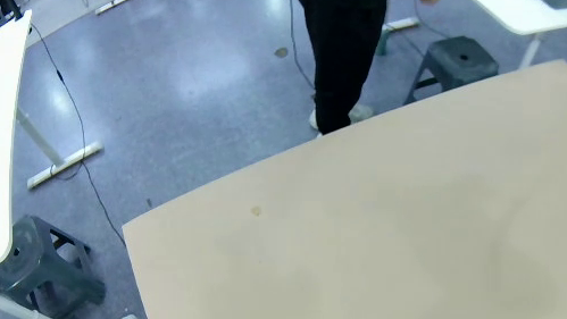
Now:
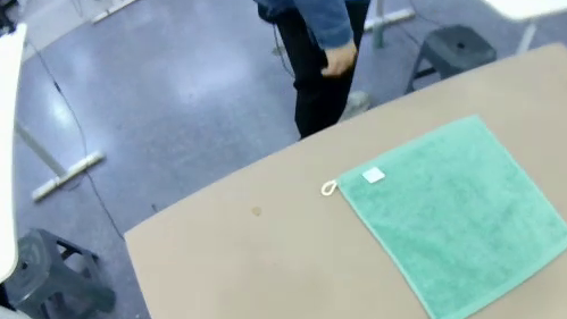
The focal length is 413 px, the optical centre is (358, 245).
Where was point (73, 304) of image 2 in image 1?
[62, 294]
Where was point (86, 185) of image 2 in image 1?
[83, 176]
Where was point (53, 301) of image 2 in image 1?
[43, 290]
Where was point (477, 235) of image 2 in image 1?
[473, 246]
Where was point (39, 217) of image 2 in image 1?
[33, 204]
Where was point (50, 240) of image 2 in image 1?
[43, 228]
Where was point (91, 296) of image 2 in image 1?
[81, 287]
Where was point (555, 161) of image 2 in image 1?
[552, 177]
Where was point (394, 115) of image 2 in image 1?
[397, 123]
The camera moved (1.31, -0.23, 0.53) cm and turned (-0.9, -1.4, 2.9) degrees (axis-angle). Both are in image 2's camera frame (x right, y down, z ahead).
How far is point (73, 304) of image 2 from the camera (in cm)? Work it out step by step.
Same point in image 1: (62, 294)
Lens distortion: too large to triangulate
Estimated depth: about 153.5 cm
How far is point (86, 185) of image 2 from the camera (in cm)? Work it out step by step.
Same point in image 1: (83, 176)
Lens distortion: too large to triangulate
Estimated depth: about 180.4 cm
